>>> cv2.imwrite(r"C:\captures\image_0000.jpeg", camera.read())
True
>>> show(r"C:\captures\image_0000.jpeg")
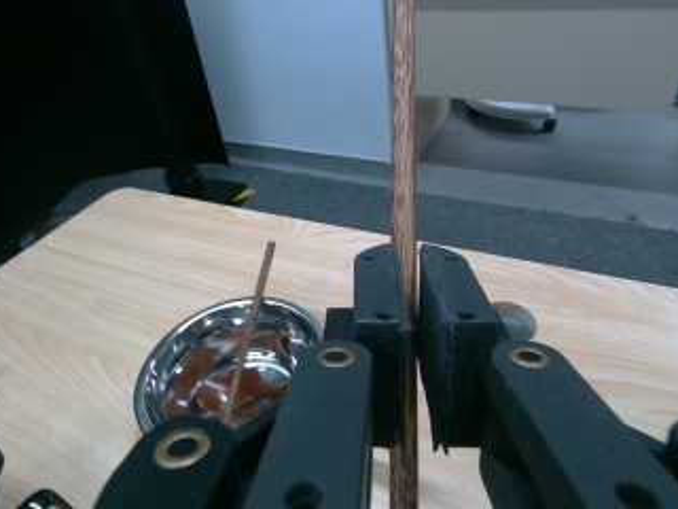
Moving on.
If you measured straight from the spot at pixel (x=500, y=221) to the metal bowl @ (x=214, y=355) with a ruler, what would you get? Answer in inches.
around 48.2 inches
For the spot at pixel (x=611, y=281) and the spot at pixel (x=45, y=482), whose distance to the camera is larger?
the spot at pixel (x=611, y=281)
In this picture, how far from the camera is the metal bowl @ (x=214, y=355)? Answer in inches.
around 14.5 inches
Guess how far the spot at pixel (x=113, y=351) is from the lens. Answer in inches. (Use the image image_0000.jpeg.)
around 16.7 inches
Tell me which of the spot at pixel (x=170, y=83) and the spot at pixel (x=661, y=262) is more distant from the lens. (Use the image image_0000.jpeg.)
the spot at pixel (x=170, y=83)
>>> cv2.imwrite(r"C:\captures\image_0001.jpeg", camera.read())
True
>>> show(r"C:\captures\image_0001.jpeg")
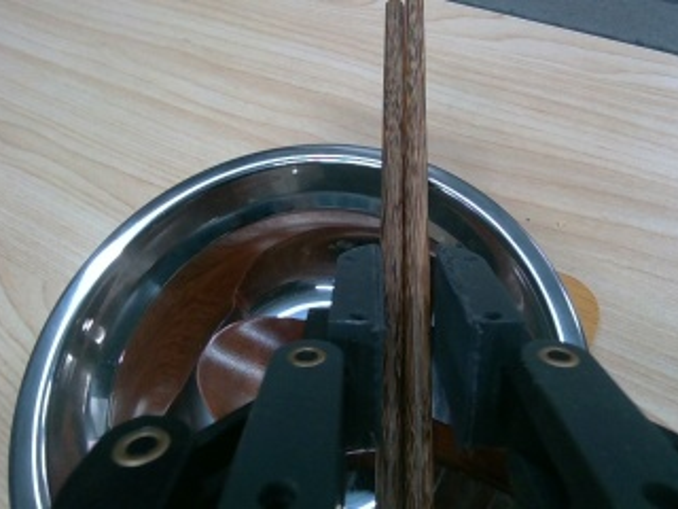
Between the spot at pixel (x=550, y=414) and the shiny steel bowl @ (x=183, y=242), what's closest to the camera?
the spot at pixel (x=550, y=414)
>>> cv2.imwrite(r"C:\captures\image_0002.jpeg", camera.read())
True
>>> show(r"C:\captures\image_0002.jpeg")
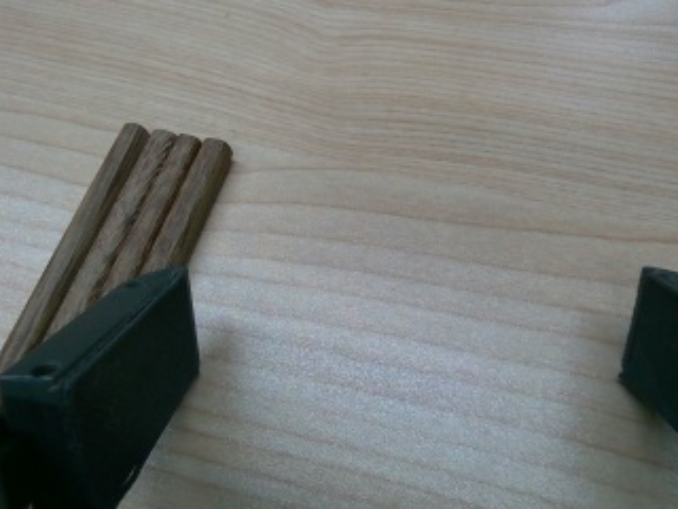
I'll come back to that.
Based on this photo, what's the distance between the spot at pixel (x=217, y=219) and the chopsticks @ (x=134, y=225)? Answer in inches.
around 0.7 inches
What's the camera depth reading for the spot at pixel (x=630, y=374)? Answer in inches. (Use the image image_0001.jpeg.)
around 5.8 inches
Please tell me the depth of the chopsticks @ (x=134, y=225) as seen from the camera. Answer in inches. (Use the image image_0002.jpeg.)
around 4.2 inches
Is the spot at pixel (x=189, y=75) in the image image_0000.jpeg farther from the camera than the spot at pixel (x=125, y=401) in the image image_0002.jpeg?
yes
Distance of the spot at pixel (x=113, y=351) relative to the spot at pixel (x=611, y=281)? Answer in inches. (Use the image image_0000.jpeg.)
around 17.9 inches
